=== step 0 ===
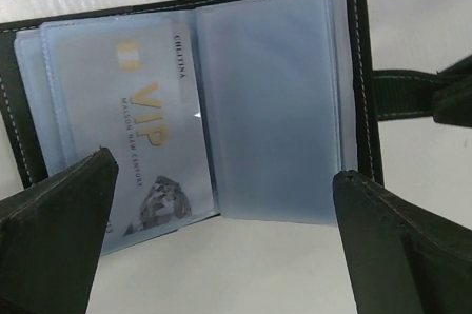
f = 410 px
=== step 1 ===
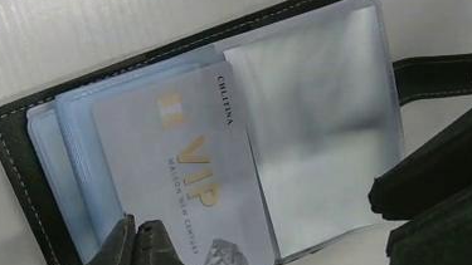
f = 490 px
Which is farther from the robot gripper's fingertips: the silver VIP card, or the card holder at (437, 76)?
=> card holder
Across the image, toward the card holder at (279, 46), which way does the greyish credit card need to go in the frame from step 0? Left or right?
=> right
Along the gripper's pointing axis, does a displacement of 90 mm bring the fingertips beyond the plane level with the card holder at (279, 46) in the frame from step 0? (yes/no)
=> Yes
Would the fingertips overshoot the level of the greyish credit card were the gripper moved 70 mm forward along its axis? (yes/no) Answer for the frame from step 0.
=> Yes
